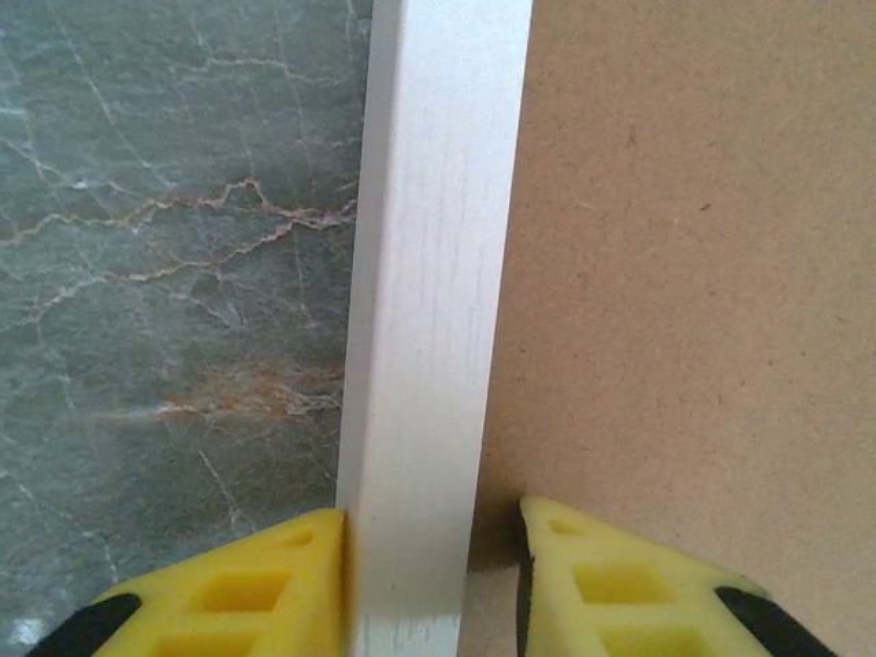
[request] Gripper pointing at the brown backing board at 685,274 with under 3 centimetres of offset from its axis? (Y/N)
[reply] N
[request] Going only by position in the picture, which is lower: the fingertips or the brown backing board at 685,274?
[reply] the fingertips
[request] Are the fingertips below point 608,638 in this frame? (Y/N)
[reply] N
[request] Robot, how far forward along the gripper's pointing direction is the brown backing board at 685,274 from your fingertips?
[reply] about 3.9 centimetres
